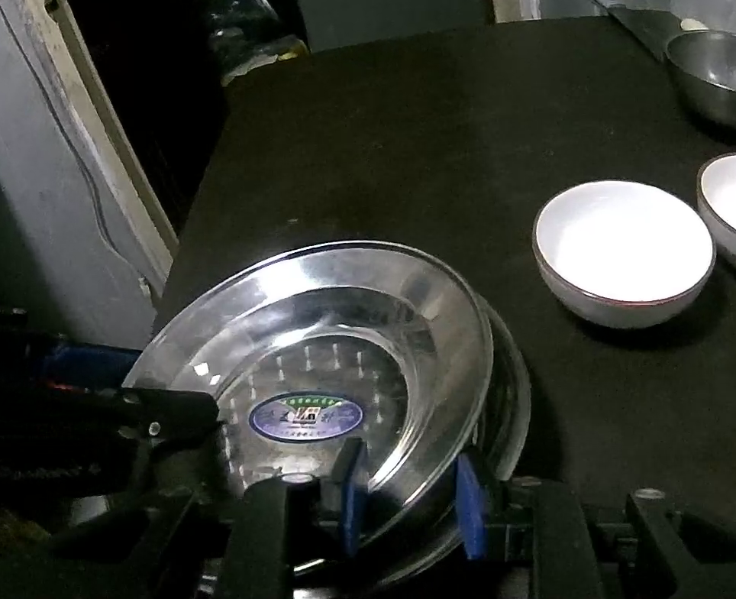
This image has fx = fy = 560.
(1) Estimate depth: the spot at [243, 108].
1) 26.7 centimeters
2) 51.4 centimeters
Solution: 2
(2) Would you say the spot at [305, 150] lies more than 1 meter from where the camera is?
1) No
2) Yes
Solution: 1
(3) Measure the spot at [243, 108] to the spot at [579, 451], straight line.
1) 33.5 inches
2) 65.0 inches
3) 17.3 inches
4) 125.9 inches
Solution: 3
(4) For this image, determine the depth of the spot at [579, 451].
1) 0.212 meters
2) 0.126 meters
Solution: 1
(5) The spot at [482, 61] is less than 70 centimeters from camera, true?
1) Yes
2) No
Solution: 1
